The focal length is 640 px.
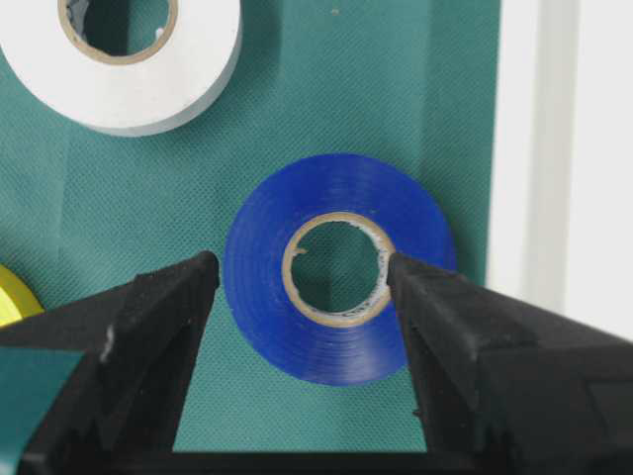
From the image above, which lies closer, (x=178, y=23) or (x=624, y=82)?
(x=178, y=23)

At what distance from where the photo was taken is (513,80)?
0.18 metres

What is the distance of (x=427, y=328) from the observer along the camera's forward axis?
0.12m

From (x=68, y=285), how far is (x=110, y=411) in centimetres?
13.0

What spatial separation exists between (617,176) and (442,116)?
2.58 inches

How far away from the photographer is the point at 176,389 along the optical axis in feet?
0.43

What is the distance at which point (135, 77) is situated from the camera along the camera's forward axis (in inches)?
7.93

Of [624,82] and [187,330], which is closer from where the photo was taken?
[187,330]

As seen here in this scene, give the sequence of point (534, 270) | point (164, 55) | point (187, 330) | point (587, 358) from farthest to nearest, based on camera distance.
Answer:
point (534, 270), point (164, 55), point (187, 330), point (587, 358)

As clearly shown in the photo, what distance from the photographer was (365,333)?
20.6 centimetres

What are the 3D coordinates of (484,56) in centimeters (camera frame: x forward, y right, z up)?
(22.7, 6.1, 6.7)

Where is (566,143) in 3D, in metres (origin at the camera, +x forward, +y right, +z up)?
(0.225, 0.089, 0.036)

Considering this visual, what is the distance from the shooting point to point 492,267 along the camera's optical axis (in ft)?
0.61

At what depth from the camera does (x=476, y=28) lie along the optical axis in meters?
0.23

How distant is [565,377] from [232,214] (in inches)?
6.10

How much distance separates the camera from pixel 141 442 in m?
0.12

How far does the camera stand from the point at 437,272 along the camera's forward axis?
0.13m

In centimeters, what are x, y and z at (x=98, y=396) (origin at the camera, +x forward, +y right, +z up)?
(9.0, -3.0, -2.1)

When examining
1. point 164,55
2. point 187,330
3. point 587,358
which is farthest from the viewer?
point 164,55

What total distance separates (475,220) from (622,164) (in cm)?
5.6

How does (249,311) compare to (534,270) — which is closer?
(249,311)

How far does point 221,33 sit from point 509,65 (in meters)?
0.09

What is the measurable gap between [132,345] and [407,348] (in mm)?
61
